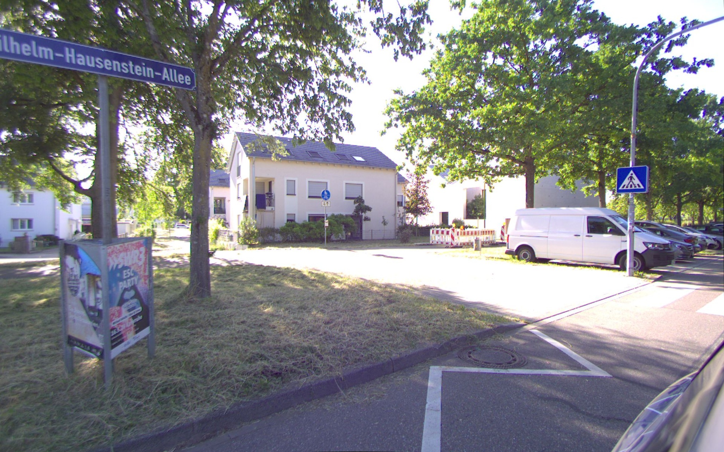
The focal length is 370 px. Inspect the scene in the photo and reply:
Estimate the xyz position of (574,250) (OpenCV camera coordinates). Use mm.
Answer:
(7618, 981, 13108)

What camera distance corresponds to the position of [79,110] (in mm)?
6639

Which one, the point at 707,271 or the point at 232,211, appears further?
the point at 232,211

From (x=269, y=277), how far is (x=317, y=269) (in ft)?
9.00

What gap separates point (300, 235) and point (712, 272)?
24.0 meters

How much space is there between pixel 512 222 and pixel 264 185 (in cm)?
2443

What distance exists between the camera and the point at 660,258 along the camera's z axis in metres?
11.0

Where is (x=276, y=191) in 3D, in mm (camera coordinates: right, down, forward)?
(-6856, -2460, 31981)

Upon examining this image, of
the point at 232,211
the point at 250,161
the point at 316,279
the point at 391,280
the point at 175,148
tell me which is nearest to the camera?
the point at 316,279

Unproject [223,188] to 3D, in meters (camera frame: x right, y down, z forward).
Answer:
(-19.74, -4.63, 55.03)

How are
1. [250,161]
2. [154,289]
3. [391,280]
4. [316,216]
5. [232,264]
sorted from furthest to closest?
[316,216], [250,161], [232,264], [391,280], [154,289]

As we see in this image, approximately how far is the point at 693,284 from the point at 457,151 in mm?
9498

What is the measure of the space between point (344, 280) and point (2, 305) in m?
5.99

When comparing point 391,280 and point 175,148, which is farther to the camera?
point 175,148

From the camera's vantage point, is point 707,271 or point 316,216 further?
point 316,216

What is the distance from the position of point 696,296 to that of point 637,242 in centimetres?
413

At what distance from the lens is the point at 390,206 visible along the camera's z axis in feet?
123

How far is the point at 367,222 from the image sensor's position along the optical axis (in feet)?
119

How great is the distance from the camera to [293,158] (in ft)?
106

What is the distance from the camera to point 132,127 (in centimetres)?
1869

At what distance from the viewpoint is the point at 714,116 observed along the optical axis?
44540mm

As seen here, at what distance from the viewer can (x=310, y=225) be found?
30525 millimetres

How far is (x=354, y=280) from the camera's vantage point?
8.84 m
